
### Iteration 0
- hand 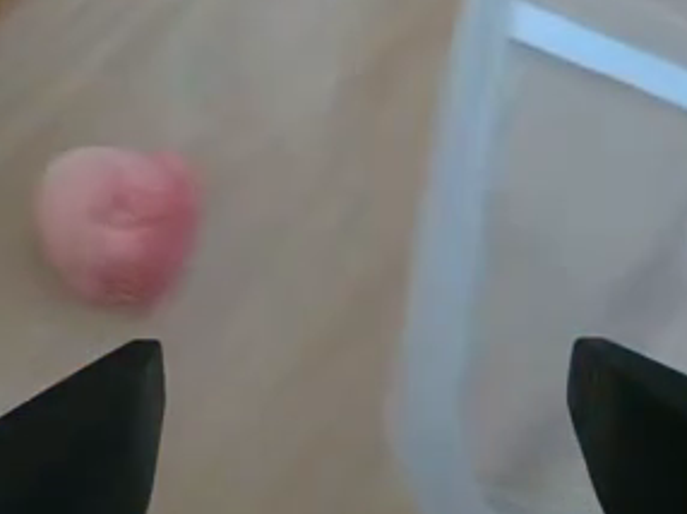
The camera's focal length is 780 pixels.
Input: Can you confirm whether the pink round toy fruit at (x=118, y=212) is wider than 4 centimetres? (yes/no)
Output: no
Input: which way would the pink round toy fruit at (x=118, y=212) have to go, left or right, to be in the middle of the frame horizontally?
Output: right

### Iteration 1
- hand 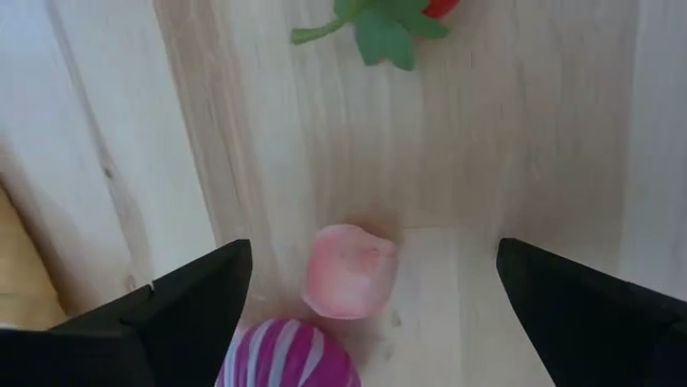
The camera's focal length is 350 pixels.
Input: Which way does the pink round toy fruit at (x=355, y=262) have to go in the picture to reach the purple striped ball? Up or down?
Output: down
